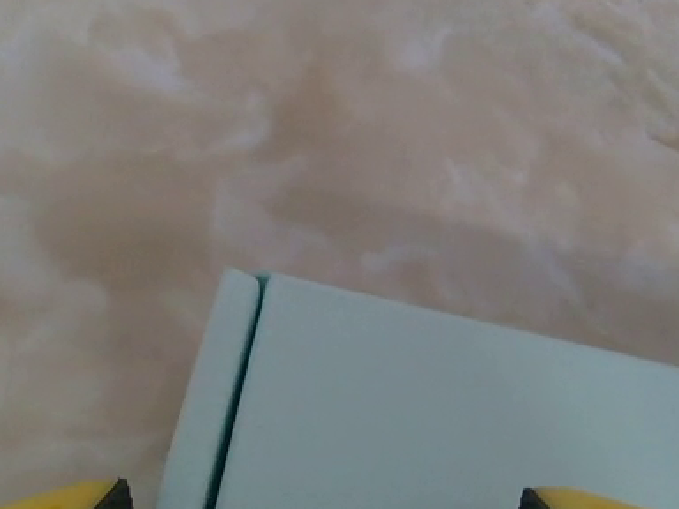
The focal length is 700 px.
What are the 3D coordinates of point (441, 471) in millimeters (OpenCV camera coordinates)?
(15, 32, 104)

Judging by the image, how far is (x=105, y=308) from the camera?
14.6 centimetres

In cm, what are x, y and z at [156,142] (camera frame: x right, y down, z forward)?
(-4.3, -2.7, 16.4)

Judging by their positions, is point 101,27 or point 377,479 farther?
point 101,27

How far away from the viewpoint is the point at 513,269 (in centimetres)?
18.7

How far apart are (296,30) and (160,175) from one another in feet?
0.20

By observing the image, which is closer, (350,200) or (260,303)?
(260,303)

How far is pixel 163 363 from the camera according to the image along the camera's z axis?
0.15 metres

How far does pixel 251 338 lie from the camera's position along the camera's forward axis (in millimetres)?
112

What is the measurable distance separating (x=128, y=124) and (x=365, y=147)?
0.06 meters

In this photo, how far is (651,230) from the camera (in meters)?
0.21

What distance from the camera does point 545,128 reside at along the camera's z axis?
8.28 inches

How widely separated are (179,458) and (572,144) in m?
0.16

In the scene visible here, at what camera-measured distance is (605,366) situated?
0.12 m

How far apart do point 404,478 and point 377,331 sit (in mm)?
25

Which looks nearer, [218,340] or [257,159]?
[218,340]

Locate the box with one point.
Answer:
(510,490)

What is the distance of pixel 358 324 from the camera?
0.384 feet
